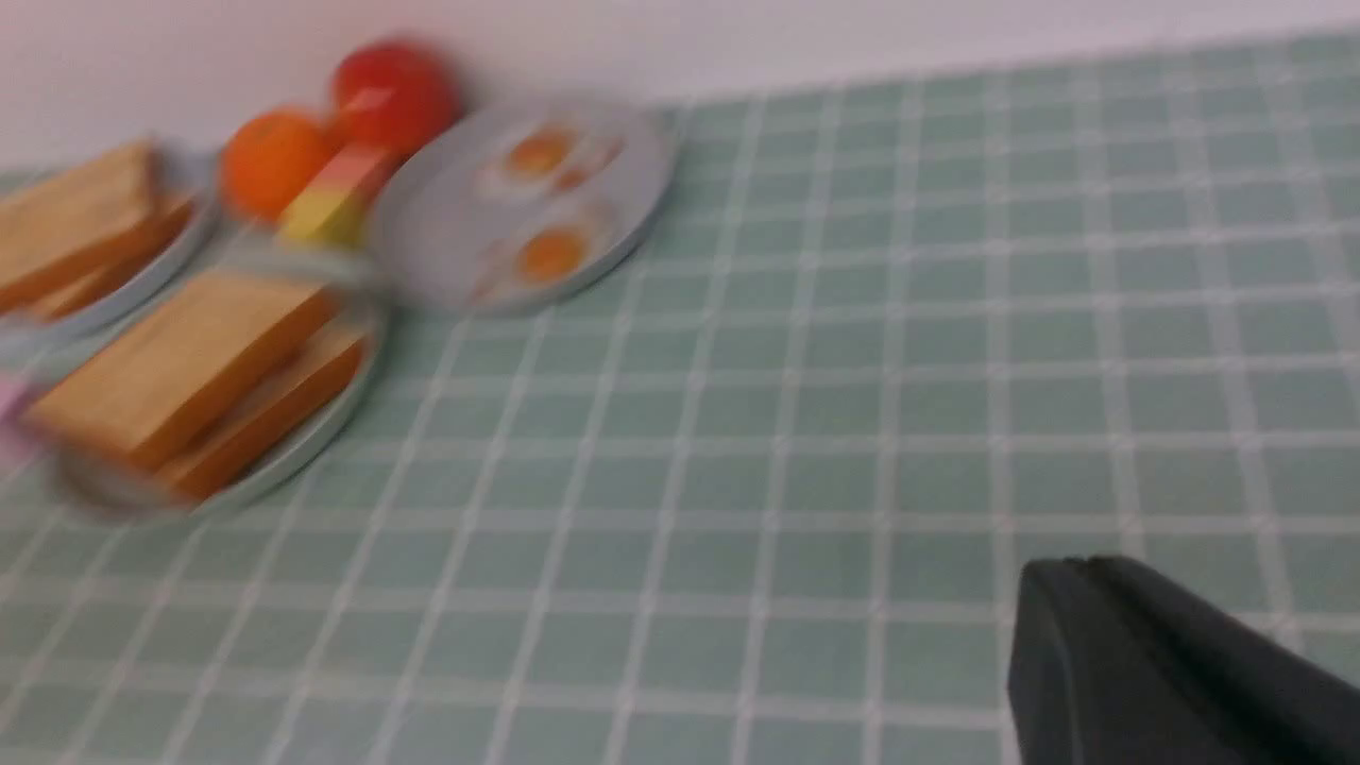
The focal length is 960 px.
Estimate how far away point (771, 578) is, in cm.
40.3
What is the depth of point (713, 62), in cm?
62.0
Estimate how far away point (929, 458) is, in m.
0.425
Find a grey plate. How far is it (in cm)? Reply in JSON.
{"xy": [451, 216], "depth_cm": 60.3}
